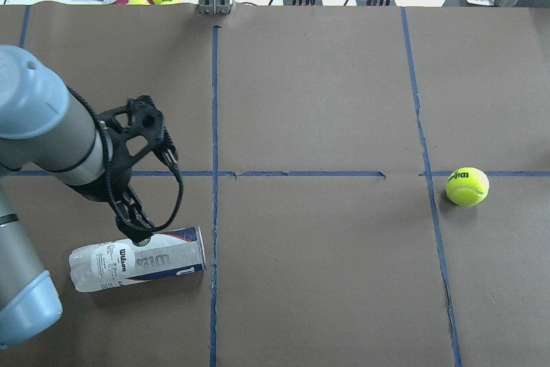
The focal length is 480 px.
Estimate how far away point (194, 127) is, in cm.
93.1
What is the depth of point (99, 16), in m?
1.026
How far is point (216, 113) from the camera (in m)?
0.942
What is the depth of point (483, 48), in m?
0.999
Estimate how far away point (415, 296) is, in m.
0.819
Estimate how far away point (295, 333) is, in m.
0.794
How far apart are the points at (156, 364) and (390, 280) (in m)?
0.416
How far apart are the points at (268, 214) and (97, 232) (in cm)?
30.5
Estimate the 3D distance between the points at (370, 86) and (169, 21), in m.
0.441
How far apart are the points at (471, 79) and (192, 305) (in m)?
0.720
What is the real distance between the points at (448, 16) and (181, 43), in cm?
57.2
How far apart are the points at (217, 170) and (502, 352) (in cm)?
57.2
